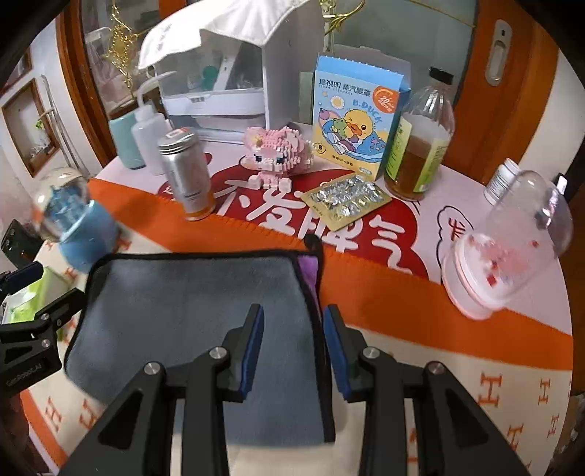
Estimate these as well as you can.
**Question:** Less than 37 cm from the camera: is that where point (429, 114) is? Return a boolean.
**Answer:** true

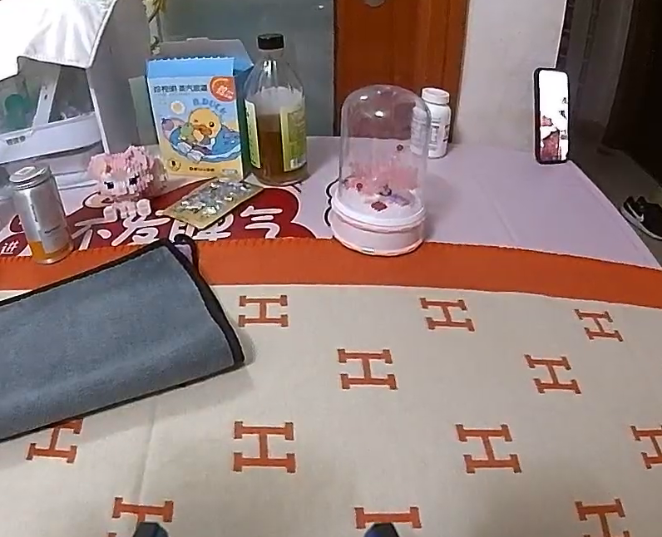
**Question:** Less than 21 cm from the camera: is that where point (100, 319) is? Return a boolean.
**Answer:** false

